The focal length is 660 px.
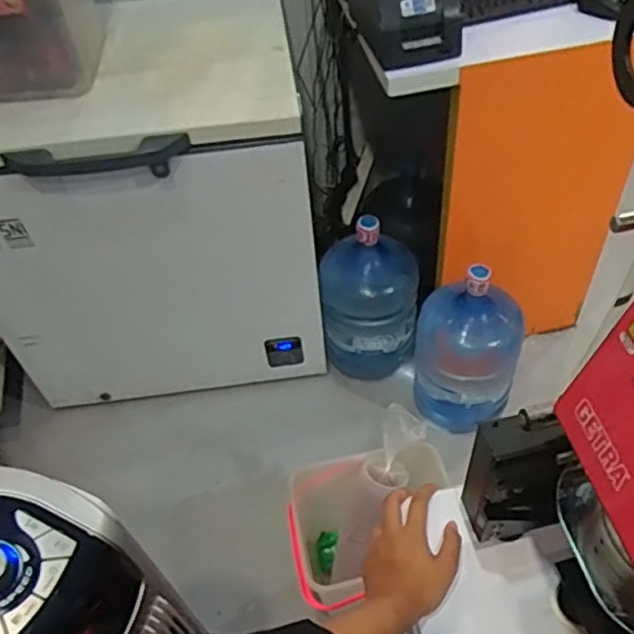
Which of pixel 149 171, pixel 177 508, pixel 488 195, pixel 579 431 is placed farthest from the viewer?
pixel 177 508

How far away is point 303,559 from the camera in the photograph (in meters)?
1.226

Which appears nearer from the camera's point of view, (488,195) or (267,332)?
(488,195)

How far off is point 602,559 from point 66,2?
4.506 ft

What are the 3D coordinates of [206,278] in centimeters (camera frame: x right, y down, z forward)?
(-27.3, -9.1, 168.3)

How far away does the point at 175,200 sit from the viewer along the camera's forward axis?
1.469 meters

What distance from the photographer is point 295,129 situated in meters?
1.367

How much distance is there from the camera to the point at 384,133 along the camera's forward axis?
208.0cm

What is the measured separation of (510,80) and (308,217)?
0.509m

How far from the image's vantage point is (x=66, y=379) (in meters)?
1.876

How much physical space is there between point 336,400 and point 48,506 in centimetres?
126.9

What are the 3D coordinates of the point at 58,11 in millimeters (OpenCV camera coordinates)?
(-486, -572, 1353)

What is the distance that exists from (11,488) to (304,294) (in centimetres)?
123.1

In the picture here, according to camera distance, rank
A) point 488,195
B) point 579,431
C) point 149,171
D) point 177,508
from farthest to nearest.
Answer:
1. point 177,508
2. point 488,195
3. point 149,171
4. point 579,431

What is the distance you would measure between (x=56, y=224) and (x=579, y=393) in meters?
1.314

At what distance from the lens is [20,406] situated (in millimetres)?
1972

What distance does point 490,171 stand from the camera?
58.50 inches

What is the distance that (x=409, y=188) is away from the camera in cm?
189.2

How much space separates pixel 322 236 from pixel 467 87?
92.5 cm

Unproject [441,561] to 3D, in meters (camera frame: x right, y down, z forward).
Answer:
(0.124, 0.245, 0.631)

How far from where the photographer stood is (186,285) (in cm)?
170.7

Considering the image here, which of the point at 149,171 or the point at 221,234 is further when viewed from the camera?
the point at 221,234

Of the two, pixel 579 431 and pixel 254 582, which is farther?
pixel 254 582
